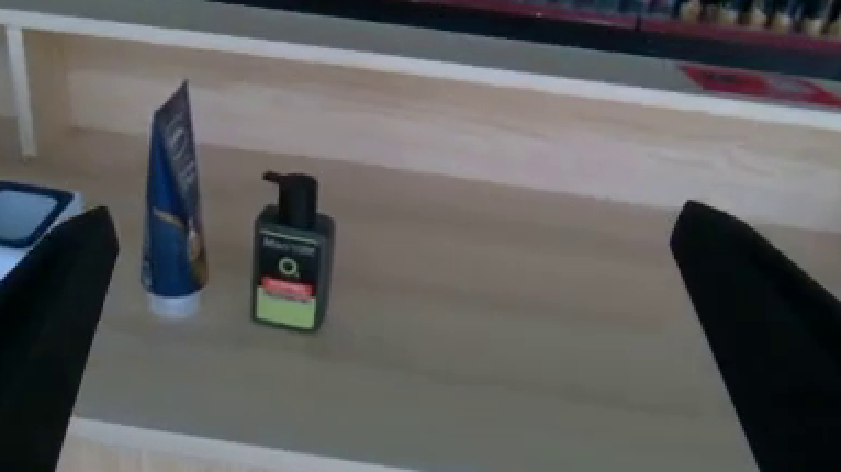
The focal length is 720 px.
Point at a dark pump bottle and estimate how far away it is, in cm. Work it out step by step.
Position in the image: (293, 249)
Edge pixels: (253, 248), (330, 255)
Size in pixels = sqrt((330 - 253)^2 + (255 - 248)^2) = 77 px
Real size ≈ 6.1 cm
Depth = focal length * real size / size in pixels = 720 * 6.1 / 77 = 57.0 cm
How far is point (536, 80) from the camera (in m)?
0.753
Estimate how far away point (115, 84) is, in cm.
88.0
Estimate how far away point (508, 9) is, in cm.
221.7
